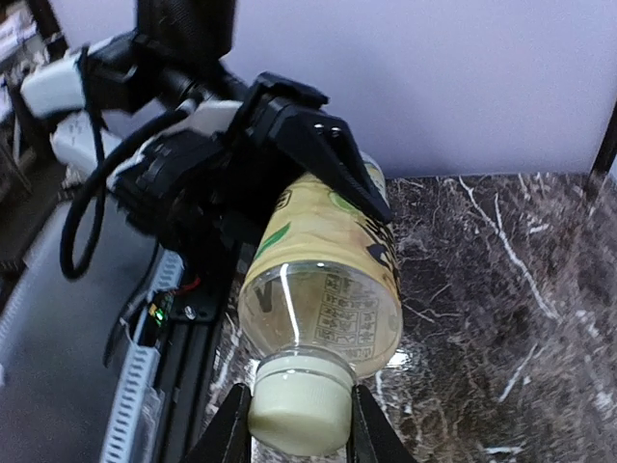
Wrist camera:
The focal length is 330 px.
Operator: Is the surface at (x=469, y=387) more remote from the camera than the surface at (x=93, y=82)? Answer yes or no.
Robot: yes
Operator: Distance of the surface at (x=68, y=92) relative to the surface at (x=561, y=93)?
Robot: Just about 70.3 cm.
Operator: Pick the nearer of the surface at (x=111, y=70) and the surface at (x=337, y=368).
Robot: The surface at (x=337, y=368) is the nearer one.
